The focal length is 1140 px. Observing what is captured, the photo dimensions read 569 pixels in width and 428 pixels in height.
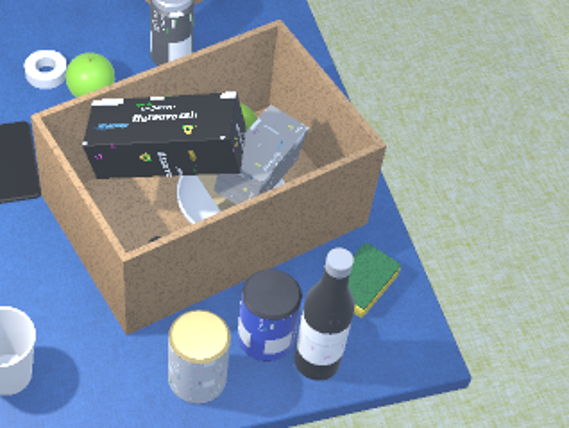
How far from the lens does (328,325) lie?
1348 mm

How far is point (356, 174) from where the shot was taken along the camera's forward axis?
4.892 ft

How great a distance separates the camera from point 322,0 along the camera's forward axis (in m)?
2.936

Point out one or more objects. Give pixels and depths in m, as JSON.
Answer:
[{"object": "jar", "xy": [170, 20], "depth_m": 1.667}, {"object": "phone", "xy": [11, 162], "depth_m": 1.613}, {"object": "bottle", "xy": [326, 319], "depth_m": 1.343}]

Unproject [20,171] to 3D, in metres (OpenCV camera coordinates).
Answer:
(-0.376, -0.061, 1.605)

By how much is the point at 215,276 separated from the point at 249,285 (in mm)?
95

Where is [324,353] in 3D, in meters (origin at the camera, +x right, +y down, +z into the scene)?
(0.049, 0.171, 1.401)

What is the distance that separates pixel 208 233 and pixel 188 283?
0.097m

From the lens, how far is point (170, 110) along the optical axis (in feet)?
4.706

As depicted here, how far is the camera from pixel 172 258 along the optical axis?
1.391m

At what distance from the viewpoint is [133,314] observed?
56.64 inches

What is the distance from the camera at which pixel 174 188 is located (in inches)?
63.64

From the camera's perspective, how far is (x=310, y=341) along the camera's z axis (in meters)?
1.390
